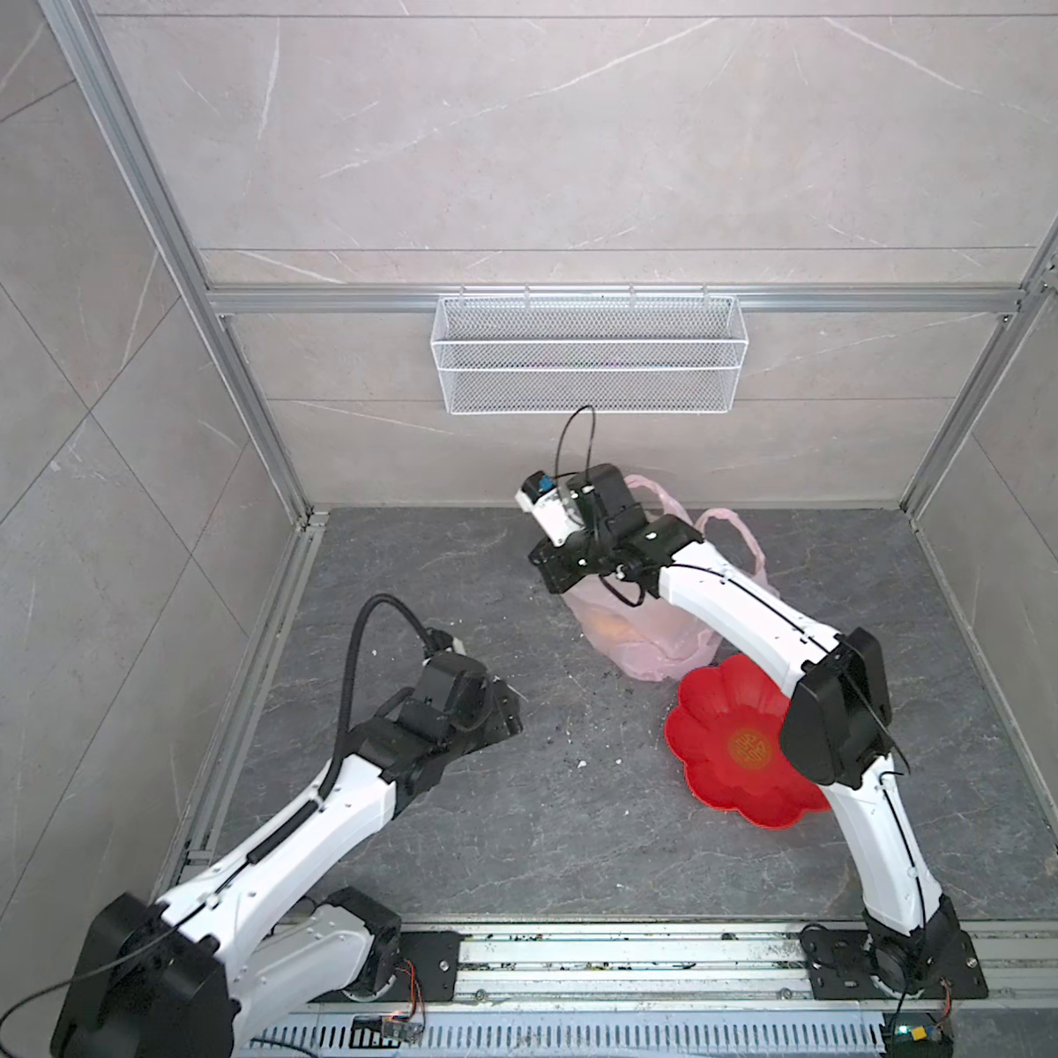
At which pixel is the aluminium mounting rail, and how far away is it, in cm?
(1030, 968), 76.5 cm
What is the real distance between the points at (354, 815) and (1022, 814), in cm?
86.9
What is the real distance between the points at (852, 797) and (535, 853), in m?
0.423
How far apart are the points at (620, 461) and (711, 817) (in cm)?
63.1
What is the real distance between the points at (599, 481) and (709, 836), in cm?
49.8
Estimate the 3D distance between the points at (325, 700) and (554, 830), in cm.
40.1
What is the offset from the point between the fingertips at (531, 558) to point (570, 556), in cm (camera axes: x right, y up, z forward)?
5.7, 0.1, -10.9
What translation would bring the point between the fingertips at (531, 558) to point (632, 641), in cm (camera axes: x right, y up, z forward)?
14.9, -12.6, 7.3
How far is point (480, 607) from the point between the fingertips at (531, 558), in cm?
21.5
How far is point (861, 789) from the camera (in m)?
0.591
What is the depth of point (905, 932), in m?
0.637
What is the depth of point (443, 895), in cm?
80.3
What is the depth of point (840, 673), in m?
0.620
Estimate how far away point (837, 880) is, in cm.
81.7
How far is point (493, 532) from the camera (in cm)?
119.9
